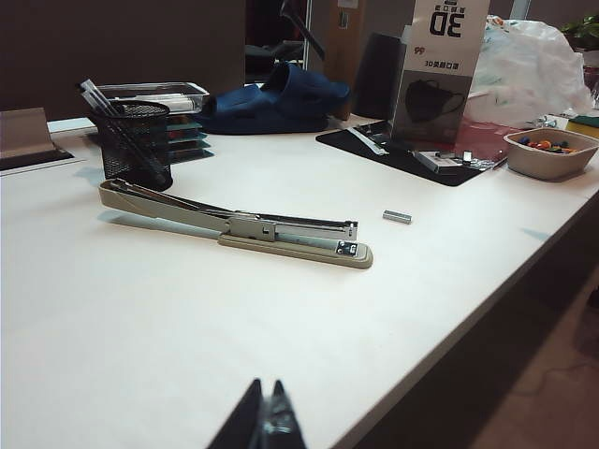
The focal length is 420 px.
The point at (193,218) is 2.0 cm above the tabletop.
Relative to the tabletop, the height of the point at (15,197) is 0.0 cm.
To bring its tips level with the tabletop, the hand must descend 15.6 cm.
